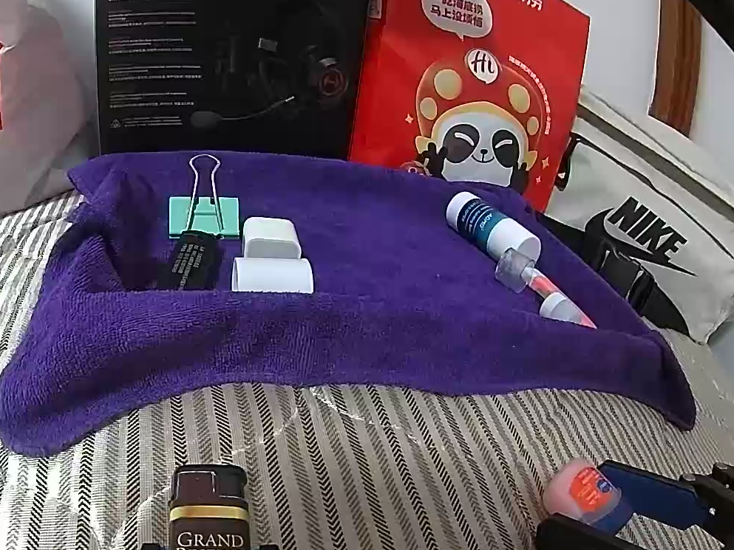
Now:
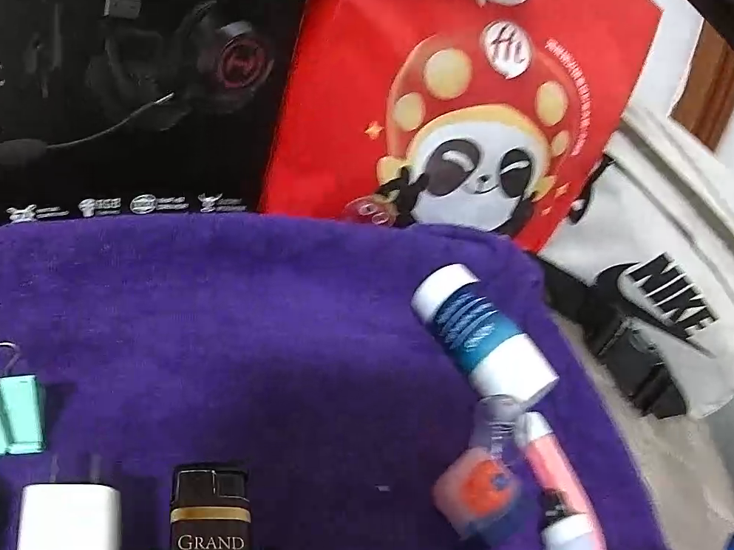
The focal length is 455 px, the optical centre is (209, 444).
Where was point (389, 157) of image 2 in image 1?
[421, 136]
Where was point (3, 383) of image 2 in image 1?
[220, 199]
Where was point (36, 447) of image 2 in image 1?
[237, 234]
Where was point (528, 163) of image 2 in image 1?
[513, 140]
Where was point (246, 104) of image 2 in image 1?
[335, 106]
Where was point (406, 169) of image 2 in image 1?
[432, 144]
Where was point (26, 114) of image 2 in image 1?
[211, 97]
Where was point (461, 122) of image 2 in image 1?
[462, 113]
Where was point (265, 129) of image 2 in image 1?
[347, 122]
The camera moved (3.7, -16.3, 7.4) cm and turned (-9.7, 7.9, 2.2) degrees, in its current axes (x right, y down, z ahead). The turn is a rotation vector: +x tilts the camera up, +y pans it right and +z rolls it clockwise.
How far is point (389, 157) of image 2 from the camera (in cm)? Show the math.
In image 1: (421, 136)
Lens distortion: too large to triangulate
Depth: about 18.3 cm
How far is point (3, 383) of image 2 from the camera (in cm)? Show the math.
In image 1: (220, 199)
Lens distortion: too large to triangulate
Depth: about 13.8 cm
